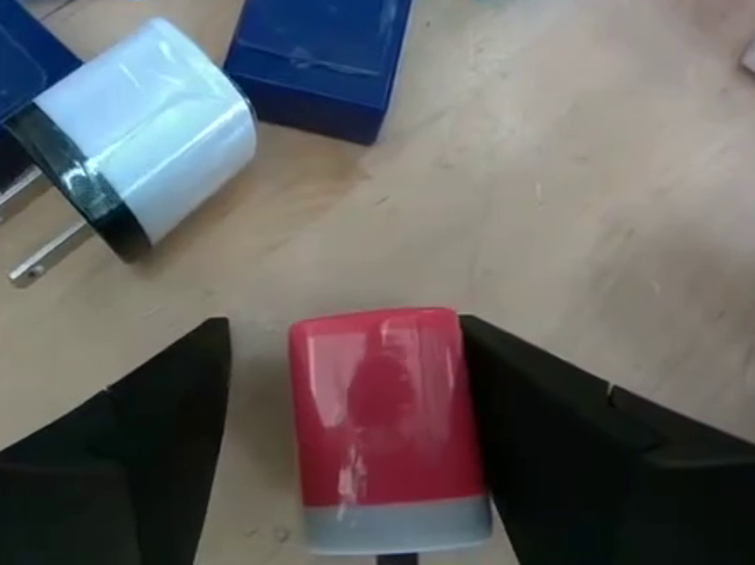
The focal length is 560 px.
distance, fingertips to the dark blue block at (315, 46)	6 centimeters
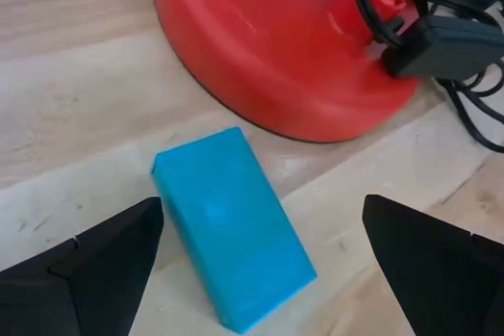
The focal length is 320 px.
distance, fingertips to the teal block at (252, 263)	2 centimeters
